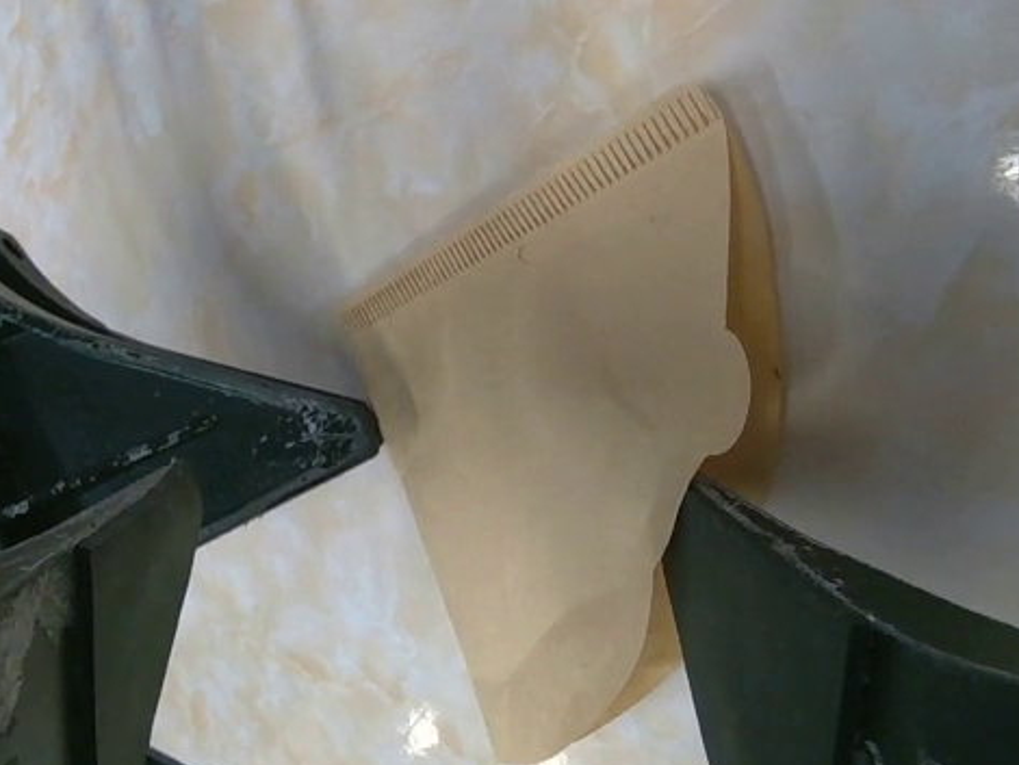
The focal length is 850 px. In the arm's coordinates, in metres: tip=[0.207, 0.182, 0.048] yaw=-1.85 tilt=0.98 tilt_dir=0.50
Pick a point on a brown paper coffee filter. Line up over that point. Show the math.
Brown paper coffee filter: pixel (558, 371)
Spot straight below the gripper: (550, 442)
Error right in the image ≈ 0.001 m
Error up in the image ≈ 0.015 m
Image right, in the arm's axes = (cos(yaw), sin(yaw)) = (cos(-1.85), sin(-1.85)) = (-0.276, -0.961)
Image up, in the arm's axes = (-sin(yaw), cos(yaw)) = (0.961, -0.276)
Move = error right × image right + error up × image up = 0.001 × (-0.276, -0.961) + 0.015 × (0.961, -0.276) = (0.014, -0.005) m
New position = tip + move = (0.207, 0.182) + (0.014, -0.005) = (0.221, 0.177) m
Distance to move = √(0.014² + (-0.005)²) = 0.015 m
Already lined up (within 0.02 m)? 0.015 < 0.02, so yes
